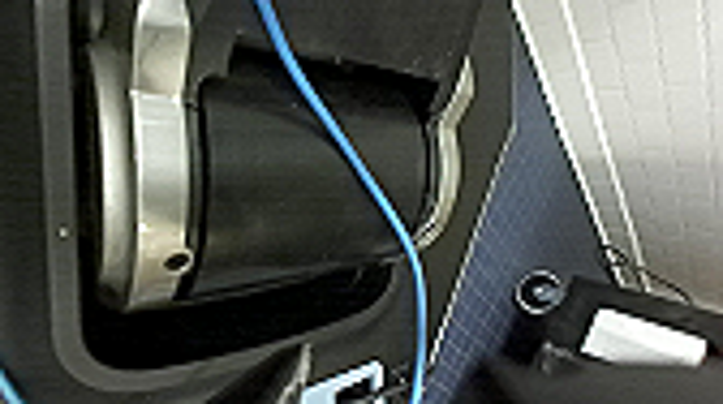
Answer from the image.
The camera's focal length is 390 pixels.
1. Does pixel x=208, y=186 lie beyond 92 mm of the camera?
Yes
2. Need depth of pixel x=531, y=62 from the camera. Use mm. Leave out the unit.
1024
3. Quick one: depth of pixel x=122, y=165 in mm? Leave out the unit.
127
4. Pixel x=122, y=165 is how far from pixel x=131, y=376 in mm? Leave out the unit.
114
